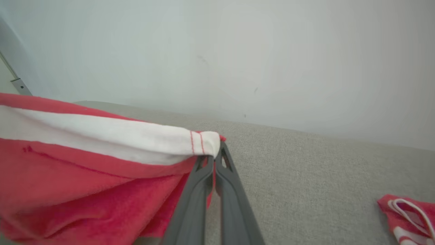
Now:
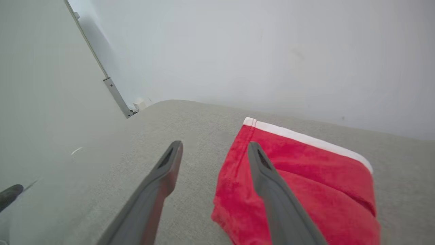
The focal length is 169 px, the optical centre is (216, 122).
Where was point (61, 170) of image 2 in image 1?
out of view
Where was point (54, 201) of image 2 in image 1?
out of view
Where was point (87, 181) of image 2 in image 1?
out of view
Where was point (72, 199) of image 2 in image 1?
out of view
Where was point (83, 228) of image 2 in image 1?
out of view
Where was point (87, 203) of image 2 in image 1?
out of view
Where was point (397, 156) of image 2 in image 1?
[235, 141]
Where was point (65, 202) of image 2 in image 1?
out of view
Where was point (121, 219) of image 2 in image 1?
on the gripper
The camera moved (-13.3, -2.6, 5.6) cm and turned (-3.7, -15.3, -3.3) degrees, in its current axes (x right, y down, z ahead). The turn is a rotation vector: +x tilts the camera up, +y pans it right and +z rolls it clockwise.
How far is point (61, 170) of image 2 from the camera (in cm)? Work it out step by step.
In image 1: out of view, so can't triangulate
Depth ~ 38.9 cm
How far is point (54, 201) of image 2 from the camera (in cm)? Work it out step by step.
In image 1: out of view, so can't triangulate
Depth ~ 31.0 cm
